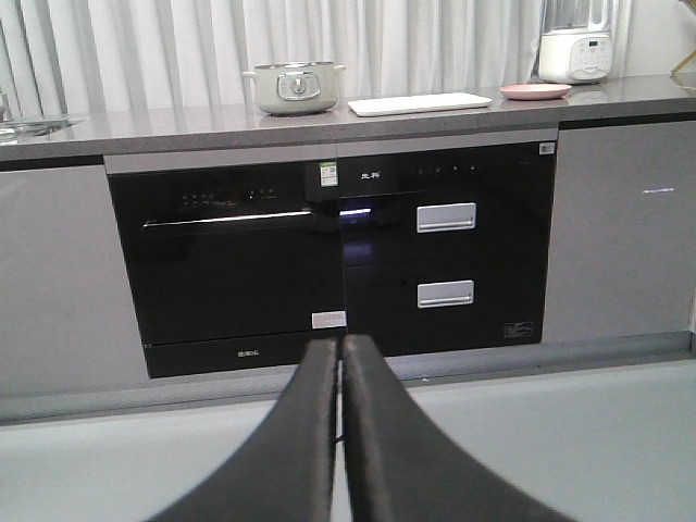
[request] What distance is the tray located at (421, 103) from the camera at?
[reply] The range from the camera to the tray located at (421, 103) is 155 cm.
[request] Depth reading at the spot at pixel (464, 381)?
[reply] Relative to the camera, the spot at pixel (464, 381) sits at a depth of 166 cm.
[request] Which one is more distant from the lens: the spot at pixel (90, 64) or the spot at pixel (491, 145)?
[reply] Ranking the spot at pixel (90, 64) and the spot at pixel (491, 145) by depth, the farther comes out as the spot at pixel (90, 64).
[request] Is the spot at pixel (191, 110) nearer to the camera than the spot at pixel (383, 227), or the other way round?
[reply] From the camera's viewpoint, the closer of the spot at pixel (383, 227) and the spot at pixel (191, 110) is the spot at pixel (383, 227).
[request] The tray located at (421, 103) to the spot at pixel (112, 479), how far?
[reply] The distance separating the tray located at (421, 103) and the spot at pixel (112, 479) is roughly 130 cm.
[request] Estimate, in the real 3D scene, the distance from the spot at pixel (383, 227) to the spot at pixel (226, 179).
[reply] The spot at pixel (383, 227) and the spot at pixel (226, 179) sit about 44 cm from each other.
